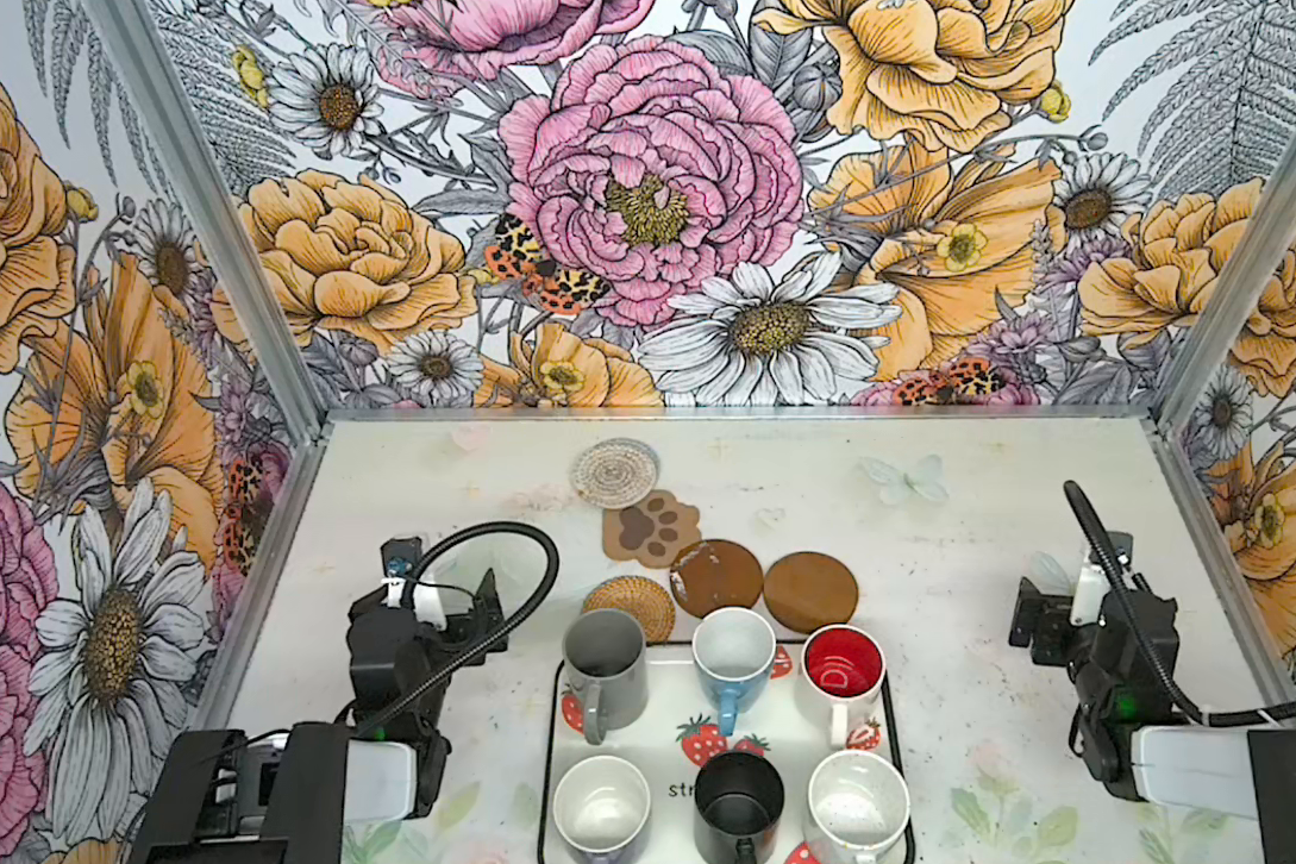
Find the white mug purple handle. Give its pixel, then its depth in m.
(602, 806), 0.875 m
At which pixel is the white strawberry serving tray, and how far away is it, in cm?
(784, 721), 95.1 cm
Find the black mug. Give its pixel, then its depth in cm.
(740, 796), 87.9 cm
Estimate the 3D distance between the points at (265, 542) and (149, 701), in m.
0.290
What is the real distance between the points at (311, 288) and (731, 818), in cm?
81.8
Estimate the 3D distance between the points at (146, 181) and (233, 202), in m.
0.109
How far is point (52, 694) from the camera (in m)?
0.787
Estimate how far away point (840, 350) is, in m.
1.220
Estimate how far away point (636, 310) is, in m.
1.160
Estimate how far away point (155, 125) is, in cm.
92.9
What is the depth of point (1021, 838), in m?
0.875
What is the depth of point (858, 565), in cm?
108.6
